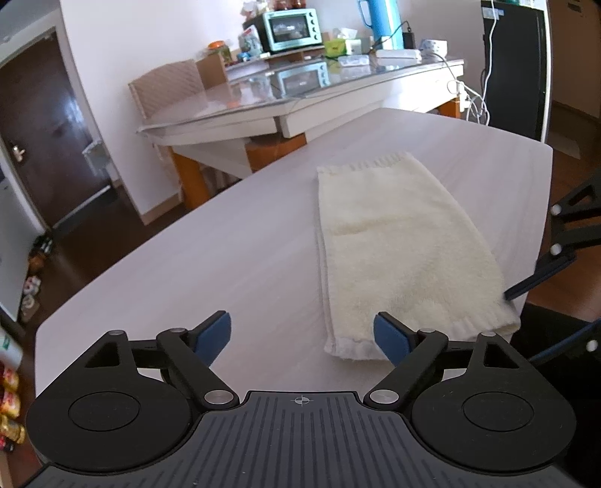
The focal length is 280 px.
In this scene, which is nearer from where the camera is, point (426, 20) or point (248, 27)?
point (426, 20)

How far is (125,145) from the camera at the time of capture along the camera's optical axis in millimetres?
1452

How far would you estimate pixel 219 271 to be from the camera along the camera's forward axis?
0.27 m

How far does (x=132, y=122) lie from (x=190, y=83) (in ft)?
1.44

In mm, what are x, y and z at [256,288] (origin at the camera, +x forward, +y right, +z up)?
(244, -40, -36)

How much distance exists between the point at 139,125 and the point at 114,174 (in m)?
1.48

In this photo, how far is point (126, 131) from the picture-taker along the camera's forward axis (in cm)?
141.4

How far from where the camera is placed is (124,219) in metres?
1.97

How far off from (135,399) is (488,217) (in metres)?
0.32

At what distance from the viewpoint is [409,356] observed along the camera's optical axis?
0.08 meters

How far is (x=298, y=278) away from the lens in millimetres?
242

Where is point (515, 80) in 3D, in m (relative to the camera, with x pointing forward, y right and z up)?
(0.759, 0.888, 0.697)

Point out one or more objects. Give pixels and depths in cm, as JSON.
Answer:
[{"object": "teal oven", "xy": [291, 27], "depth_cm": 153.7}]

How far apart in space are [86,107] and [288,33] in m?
2.20

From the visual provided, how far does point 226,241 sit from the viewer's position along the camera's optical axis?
1.009 ft

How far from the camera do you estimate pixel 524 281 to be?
155 mm

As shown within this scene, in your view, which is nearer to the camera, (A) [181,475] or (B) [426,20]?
(A) [181,475]

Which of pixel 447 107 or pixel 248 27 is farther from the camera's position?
pixel 248 27
